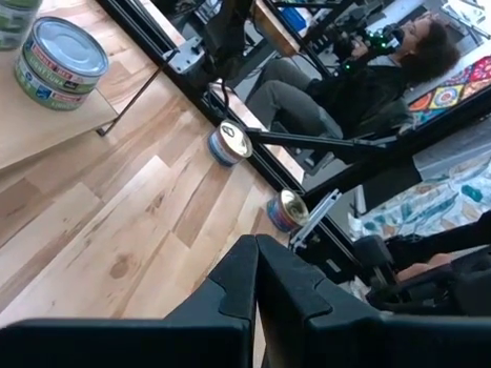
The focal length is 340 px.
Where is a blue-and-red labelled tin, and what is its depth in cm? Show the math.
Position in the image: (286, 208)
Edges: (276, 195), (298, 227)
Apparent size = sqrt((298 - 276)**2 + (227 - 195)**2) = 39 px
Real size ~ 7.7 cm
Distance from the camera = focal length * real size / apparent size = 340 * 7.7 / 39 = 67.1 cm
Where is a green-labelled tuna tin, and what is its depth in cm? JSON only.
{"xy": [64, 54], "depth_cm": 36.8}
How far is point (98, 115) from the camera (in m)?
0.449
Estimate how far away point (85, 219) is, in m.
0.412
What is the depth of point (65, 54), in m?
0.370
